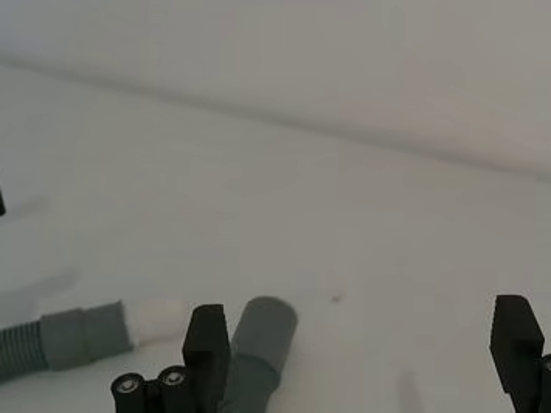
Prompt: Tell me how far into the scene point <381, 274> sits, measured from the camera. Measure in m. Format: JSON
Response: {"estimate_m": 0.340}

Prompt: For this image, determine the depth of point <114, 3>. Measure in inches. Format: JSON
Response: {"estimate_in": 19.6}

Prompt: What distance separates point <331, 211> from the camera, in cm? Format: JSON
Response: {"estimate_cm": 38.6}

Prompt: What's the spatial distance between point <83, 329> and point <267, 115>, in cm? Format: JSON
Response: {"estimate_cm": 25.7}

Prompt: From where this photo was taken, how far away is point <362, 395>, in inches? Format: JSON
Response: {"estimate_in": 10.9}

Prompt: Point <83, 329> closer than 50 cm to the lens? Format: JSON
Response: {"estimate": true}

